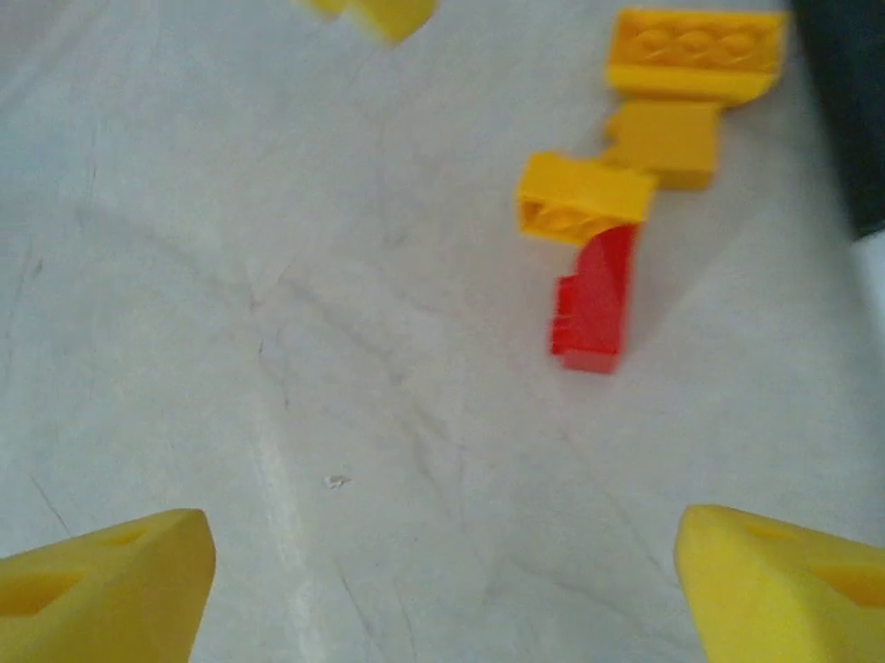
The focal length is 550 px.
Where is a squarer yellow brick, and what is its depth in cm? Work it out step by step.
Pixel: (570, 199)
Edges: (519, 189), (646, 215)
Span in the image = sqrt((646 - 519)^2 + (215 - 189)^2) = 130 px
Actual span: about 4.6 cm
Depth = focal length * actual span / span in the image = 550 * 4.6 / 130 = 19.5 cm
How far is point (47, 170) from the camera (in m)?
0.299
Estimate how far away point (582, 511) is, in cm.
19.5
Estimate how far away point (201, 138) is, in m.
0.284
